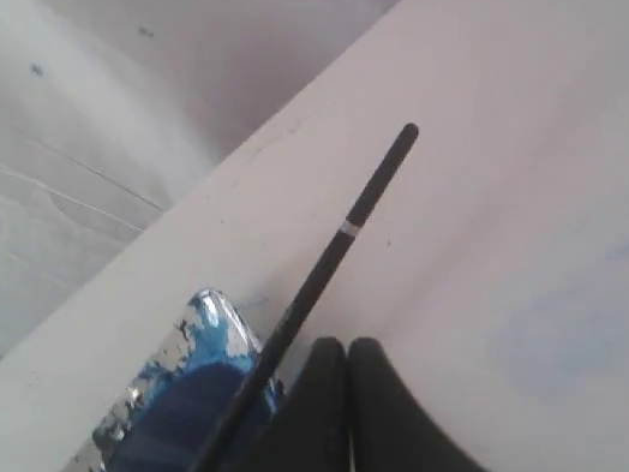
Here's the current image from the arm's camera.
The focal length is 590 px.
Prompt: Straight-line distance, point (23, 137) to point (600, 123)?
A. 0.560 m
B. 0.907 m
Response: A

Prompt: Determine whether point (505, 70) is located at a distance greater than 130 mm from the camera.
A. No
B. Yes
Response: B

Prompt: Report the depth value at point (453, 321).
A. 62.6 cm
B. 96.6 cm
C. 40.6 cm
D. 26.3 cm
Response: D

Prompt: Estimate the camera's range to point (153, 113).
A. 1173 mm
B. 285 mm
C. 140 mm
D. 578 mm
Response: D

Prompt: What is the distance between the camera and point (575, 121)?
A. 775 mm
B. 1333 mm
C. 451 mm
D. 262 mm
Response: D

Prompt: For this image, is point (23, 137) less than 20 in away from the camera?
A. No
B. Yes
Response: A

